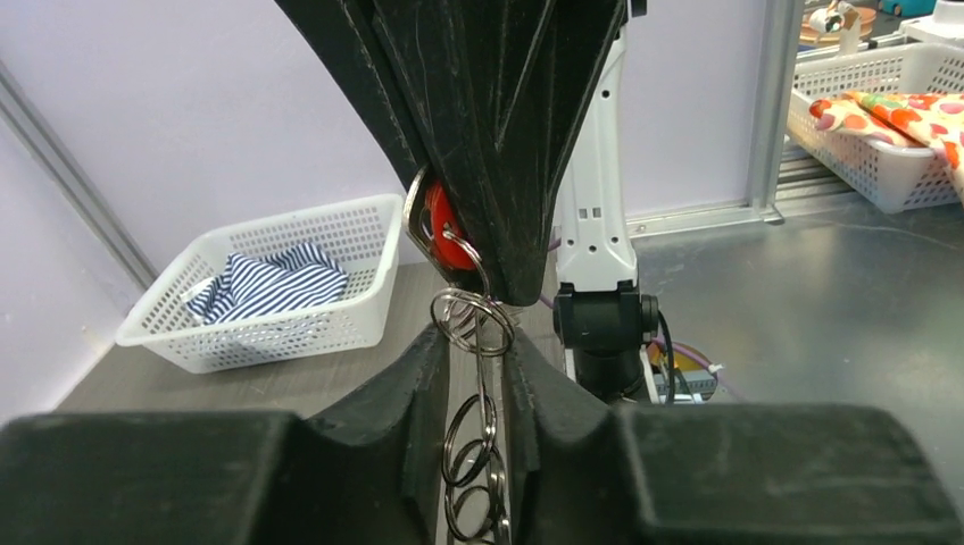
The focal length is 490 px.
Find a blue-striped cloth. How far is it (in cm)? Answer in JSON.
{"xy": [289, 281], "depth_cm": 72.0}
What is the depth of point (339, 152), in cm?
71.9
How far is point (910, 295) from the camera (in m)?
0.52
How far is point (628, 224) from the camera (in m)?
0.73
